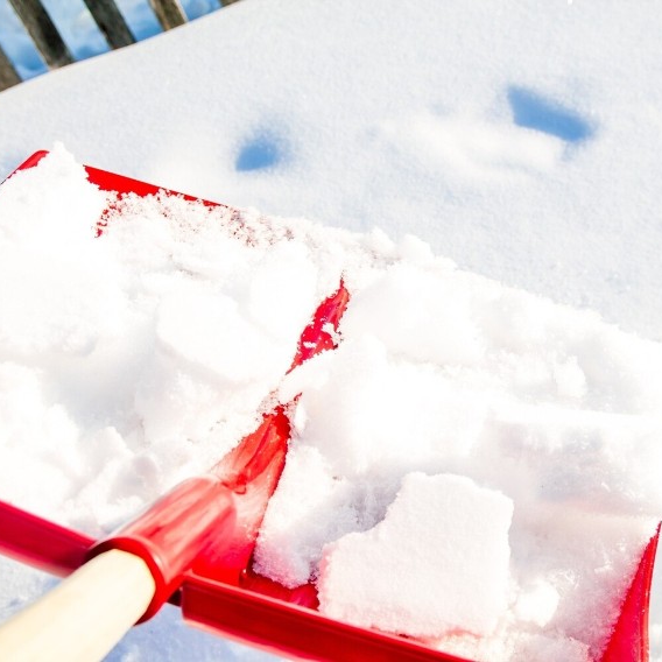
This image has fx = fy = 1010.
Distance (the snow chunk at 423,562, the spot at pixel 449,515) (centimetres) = 3.1
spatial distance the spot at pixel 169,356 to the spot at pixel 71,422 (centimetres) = 7.6
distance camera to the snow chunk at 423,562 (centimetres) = 59.0
